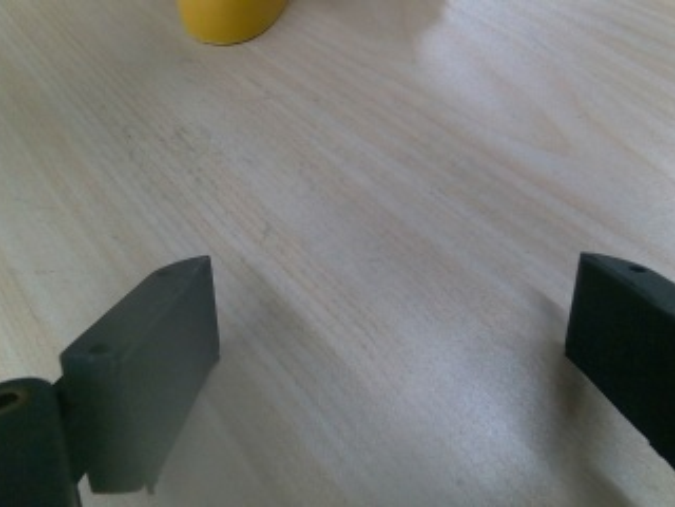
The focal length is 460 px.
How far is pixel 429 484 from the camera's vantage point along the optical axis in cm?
9.1

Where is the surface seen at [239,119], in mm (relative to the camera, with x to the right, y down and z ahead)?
(-30, -41, 140)

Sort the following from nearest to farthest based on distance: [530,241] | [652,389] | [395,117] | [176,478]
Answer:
[652,389] < [176,478] < [530,241] < [395,117]

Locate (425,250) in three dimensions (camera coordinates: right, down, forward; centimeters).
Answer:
(2.2, -0.1, 11.7)

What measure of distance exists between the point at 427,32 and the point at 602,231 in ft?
0.294

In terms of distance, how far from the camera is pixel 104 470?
0.063m

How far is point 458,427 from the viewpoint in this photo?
96 millimetres

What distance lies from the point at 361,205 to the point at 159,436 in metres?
0.075

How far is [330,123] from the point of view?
0.454 feet

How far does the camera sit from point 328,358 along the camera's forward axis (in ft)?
0.342

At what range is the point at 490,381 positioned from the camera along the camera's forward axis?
10.0 cm

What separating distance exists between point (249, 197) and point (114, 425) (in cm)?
7.6

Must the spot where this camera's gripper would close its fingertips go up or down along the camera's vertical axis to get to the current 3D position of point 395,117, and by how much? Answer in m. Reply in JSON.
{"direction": "up", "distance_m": 0.048}

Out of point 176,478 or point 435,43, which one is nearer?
point 176,478

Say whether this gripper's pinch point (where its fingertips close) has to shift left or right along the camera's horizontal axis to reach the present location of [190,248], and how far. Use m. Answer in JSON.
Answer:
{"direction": "left", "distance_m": 0.050}

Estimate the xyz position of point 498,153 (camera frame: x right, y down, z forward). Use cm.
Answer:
(4.7, -2.9, 13.1)

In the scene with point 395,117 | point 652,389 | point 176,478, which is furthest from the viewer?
point 395,117

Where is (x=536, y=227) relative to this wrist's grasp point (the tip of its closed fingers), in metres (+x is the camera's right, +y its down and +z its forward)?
(0.040, -0.013, 0.006)

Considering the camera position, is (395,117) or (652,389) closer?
(652,389)

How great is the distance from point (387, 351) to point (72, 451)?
6.3 cm

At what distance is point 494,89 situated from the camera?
0.469 feet

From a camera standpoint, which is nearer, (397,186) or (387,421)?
(387,421)

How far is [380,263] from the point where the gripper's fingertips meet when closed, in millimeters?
5

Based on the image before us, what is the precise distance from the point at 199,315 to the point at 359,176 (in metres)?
0.063

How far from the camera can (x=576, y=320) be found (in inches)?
3.36

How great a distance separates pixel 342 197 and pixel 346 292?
0.028 meters

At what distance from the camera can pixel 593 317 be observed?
0.268ft
